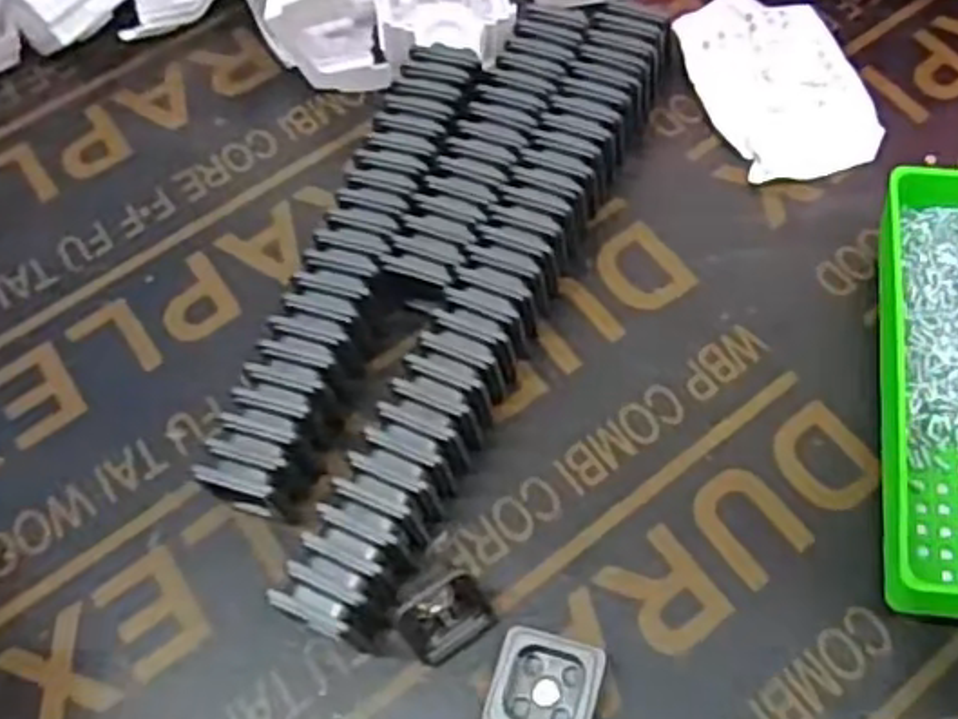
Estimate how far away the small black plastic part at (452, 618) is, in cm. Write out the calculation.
Edge pixels: (406, 645), (484, 590)
Real size ≈ 2.9 cm
Apparent size = sqrt((484 - 406)^2 + (645 - 590)^2) = 95 px
Focal length ≈ 1010 px
Depth = focal length * real size / apparent size = 1010 * 2.9 / 95 = 30.8 cm
